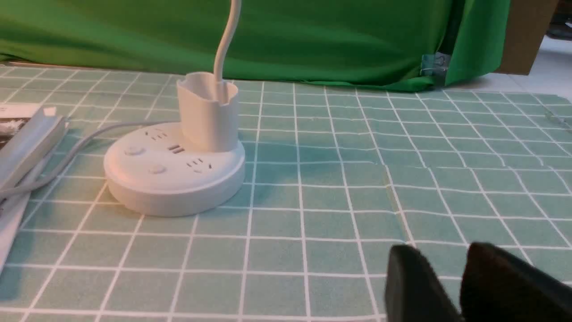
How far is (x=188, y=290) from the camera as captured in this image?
0.976 ft

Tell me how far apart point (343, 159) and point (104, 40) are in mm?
438

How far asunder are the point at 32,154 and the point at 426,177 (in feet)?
1.295

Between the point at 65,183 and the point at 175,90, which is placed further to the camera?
the point at 175,90

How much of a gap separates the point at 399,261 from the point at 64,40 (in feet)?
2.296

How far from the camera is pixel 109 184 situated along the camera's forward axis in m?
0.373

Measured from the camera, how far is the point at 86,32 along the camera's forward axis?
0.635 metres

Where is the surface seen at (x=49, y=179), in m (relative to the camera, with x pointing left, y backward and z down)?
(0.235, -0.391, 0.011)

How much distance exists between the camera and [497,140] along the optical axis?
1.677 ft

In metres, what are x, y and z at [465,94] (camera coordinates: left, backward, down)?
(-0.266, -0.631, -0.115)

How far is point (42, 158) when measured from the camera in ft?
1.353

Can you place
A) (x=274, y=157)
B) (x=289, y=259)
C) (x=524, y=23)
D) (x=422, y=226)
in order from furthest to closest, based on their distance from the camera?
(x=524, y=23)
(x=274, y=157)
(x=422, y=226)
(x=289, y=259)

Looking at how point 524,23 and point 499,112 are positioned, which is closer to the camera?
point 499,112

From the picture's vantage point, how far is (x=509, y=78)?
70.0 centimetres

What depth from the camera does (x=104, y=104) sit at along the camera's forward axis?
542 millimetres

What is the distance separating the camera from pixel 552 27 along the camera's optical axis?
3.381ft

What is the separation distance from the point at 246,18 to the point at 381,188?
34.8 centimetres

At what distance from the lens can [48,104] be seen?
1.748ft

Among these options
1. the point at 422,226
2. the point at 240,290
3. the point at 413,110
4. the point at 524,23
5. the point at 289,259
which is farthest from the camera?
the point at 524,23

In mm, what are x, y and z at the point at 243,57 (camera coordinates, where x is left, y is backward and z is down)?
(80, -638, -175)

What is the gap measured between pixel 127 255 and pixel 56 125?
20.1cm

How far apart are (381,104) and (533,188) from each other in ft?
0.764

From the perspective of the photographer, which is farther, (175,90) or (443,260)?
(175,90)
